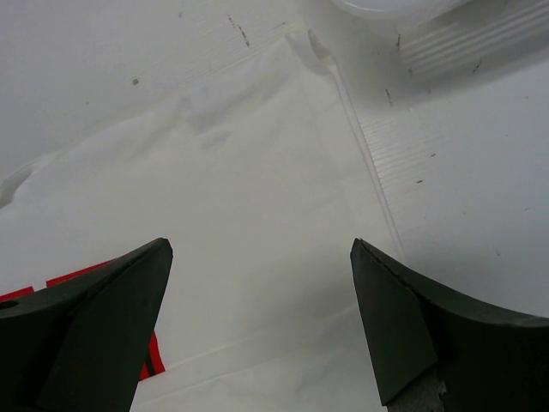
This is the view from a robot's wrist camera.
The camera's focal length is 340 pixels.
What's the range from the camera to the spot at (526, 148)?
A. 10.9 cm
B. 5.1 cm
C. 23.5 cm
C
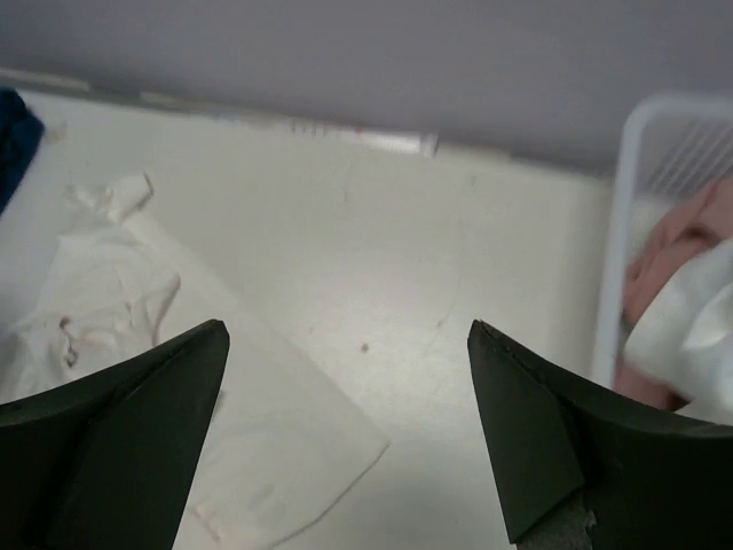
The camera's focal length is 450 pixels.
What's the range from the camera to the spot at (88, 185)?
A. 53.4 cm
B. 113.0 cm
A
